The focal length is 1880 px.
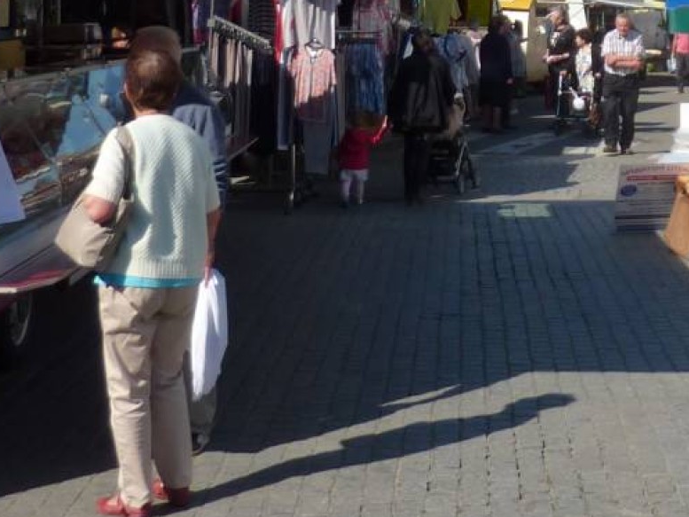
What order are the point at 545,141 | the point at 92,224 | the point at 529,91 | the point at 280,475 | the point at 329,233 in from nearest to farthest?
the point at 92,224 < the point at 280,475 < the point at 329,233 < the point at 545,141 < the point at 529,91

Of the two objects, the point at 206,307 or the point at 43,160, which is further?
the point at 43,160

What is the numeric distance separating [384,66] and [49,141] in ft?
31.2

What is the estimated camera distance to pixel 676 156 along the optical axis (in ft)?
49.8

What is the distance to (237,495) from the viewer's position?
7.05 metres

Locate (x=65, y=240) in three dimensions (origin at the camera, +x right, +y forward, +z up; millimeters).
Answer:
(-947, 6356, 60)

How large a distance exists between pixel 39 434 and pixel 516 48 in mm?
23210

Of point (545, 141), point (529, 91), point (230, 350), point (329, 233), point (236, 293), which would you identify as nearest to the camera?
point (230, 350)

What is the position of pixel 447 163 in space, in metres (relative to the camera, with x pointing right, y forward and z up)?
(1.03, 18.86, 0.95)

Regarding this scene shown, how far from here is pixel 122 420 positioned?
6513 millimetres

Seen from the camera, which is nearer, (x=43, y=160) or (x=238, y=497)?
(x=238, y=497)

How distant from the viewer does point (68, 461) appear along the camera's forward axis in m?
7.57

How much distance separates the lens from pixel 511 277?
1329 centimetres

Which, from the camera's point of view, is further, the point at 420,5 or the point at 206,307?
the point at 420,5

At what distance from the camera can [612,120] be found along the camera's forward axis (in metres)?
23.3

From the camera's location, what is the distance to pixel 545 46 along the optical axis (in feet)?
128

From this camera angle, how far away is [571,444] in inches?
314

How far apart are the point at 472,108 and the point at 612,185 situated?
7.34 meters

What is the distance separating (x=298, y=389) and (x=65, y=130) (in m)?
1.68

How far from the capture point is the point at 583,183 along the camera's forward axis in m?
20.1

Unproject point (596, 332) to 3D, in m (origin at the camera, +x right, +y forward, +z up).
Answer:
(1.46, 10.92, -0.43)

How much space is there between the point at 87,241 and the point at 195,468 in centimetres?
149

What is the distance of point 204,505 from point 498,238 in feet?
29.0
